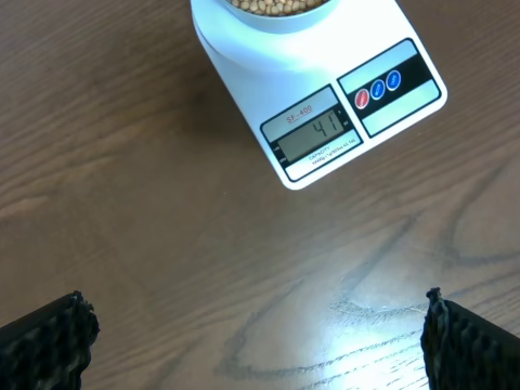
### To line the hand up with the scale at (x=319, y=76), how far left or right, and how far up or down, in cm? Round it. Reply in plain English.
It needs 5 centimeters right and 3 centimeters up.

### Report the distance the scale at (x=319, y=76) lies ahead of the fingertips along the gripper's heading. Give it in cm. Round it. Reply in plain English.
Still 22 centimeters.

